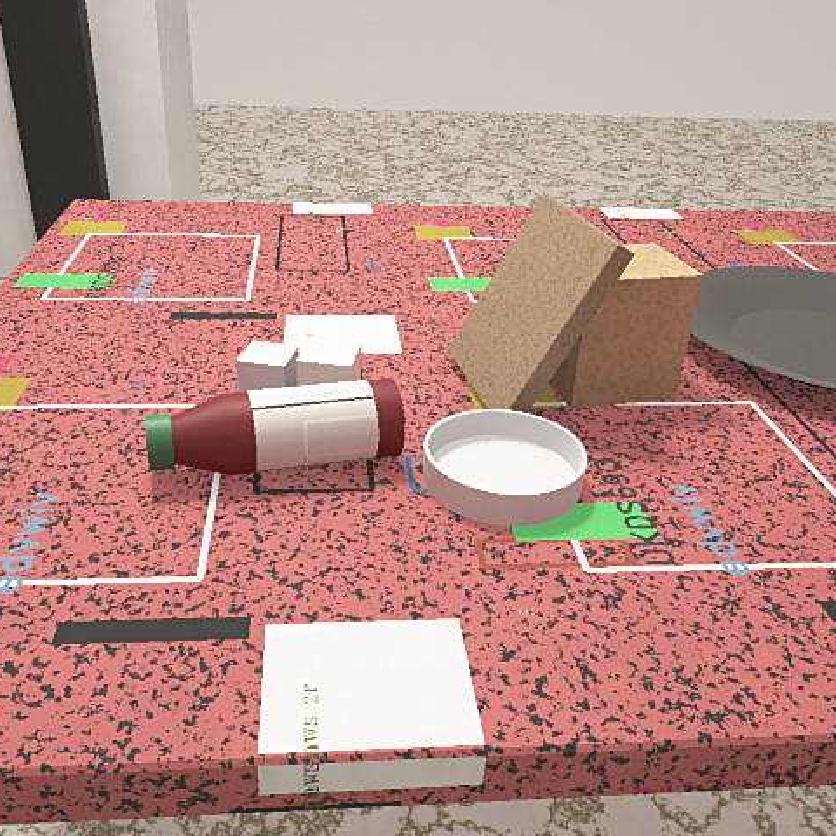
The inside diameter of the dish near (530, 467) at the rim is 83 mm.
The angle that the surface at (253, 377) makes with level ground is 90°.
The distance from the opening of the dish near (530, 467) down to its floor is 16 mm.
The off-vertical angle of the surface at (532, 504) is 1°.
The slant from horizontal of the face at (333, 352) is 0°.
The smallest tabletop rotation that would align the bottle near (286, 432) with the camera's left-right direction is 17°.
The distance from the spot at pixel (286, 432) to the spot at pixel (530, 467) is 137 mm.
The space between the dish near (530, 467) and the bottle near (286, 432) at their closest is 11 mm.
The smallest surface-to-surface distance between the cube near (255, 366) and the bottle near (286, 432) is 38 mm.
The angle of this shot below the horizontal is 29°.
